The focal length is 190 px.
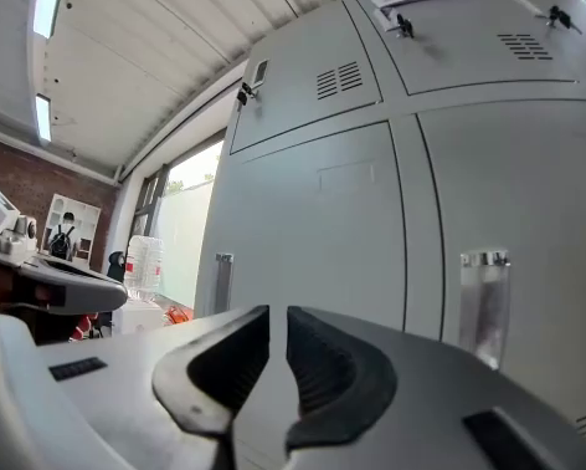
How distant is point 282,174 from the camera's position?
231 millimetres

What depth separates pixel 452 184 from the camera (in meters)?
0.13

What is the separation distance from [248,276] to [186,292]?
5.555 feet

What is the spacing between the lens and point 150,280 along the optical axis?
108.3cm

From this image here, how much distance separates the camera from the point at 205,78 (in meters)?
1.36

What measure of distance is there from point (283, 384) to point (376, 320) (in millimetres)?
122

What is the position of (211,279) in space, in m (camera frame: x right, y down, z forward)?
(-0.119, 0.067, 0.263)

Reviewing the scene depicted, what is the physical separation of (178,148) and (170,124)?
0.37m

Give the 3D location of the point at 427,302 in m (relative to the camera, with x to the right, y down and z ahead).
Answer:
(0.107, 0.056, 0.132)

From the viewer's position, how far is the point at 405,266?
146 millimetres

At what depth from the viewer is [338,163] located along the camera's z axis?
0.633 ft

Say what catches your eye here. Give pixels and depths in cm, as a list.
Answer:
- thin slit (343, 78): 20.8 cm

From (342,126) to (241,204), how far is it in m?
0.17

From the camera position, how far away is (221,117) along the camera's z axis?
1578mm

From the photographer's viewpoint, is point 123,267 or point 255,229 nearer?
point 255,229

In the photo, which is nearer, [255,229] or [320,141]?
[320,141]

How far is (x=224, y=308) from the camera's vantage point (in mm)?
238

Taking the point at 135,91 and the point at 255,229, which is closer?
the point at 255,229
